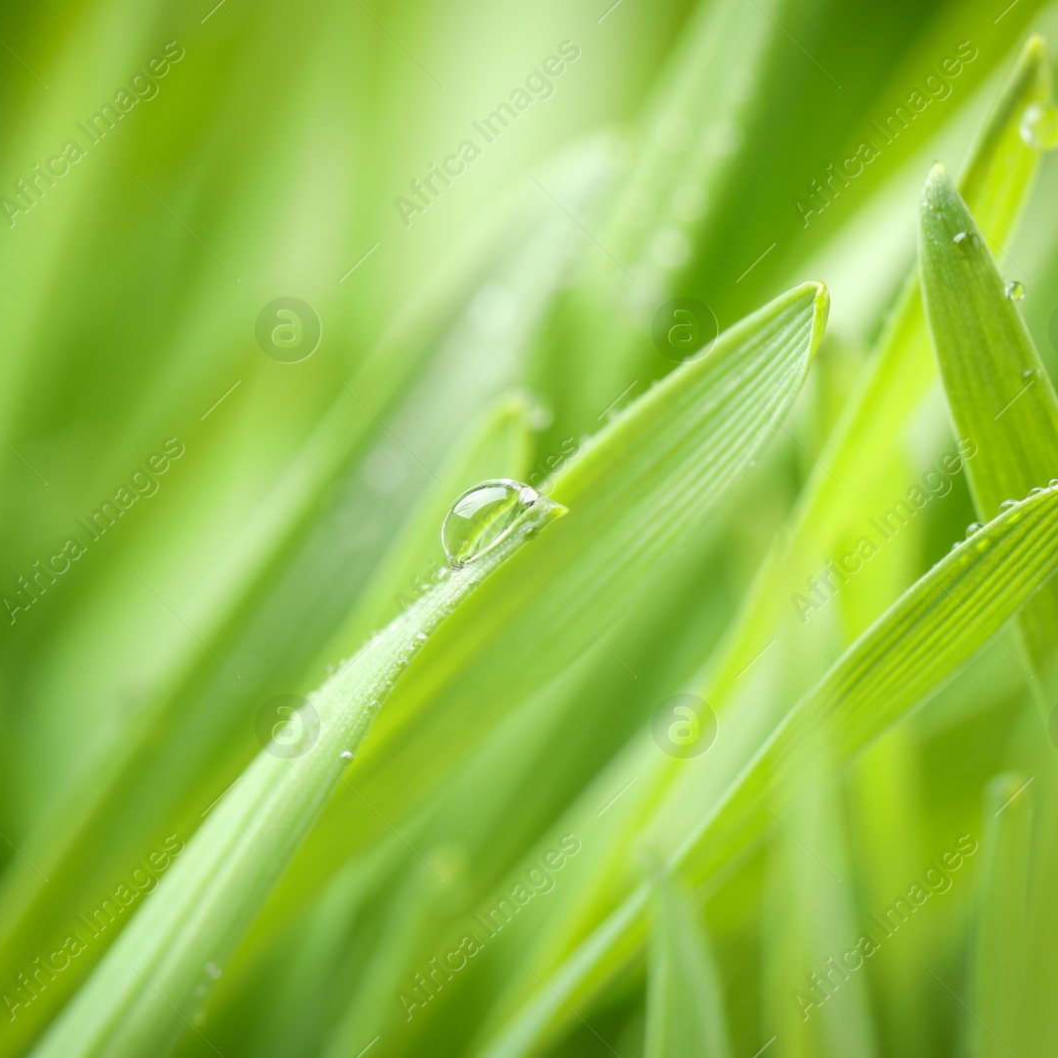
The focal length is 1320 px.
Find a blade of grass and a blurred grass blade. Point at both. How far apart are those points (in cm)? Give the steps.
Blade of grass: at (578, 565), depth: about 3.4 cm
Blurred grass blade: at (890, 381), depth: about 3.8 cm
Offset in the image plane: about 1.1 cm
Depth offset = 3.8 - 3.4 = 0.4 cm
Distance = sqrt(offset in the image plane^2 + depth offset^2) = sqrt(1.1^2 + 0.4^2) = 1.2 cm
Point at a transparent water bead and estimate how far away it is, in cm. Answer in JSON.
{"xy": [483, 518], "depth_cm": 3.5}
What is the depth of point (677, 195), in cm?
5.4
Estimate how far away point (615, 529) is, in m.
0.03
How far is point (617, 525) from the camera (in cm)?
3.4
